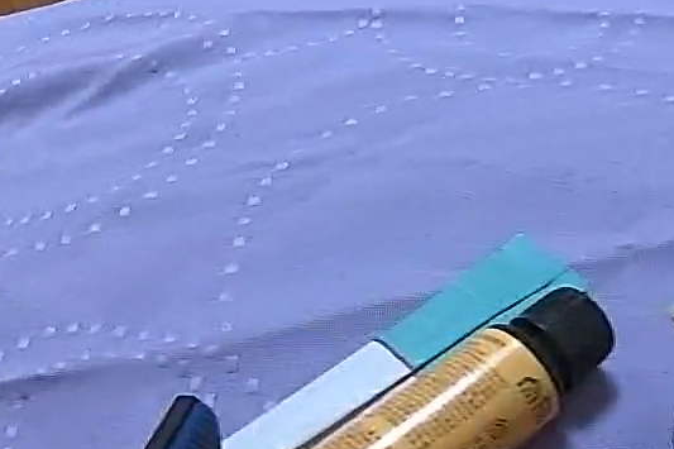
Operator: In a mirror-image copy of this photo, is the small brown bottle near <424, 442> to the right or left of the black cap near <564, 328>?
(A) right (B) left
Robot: (A) right
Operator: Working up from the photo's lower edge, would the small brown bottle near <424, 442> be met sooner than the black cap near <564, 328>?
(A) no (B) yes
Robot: (B) yes
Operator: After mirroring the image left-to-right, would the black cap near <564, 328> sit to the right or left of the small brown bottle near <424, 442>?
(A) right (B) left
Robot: (B) left
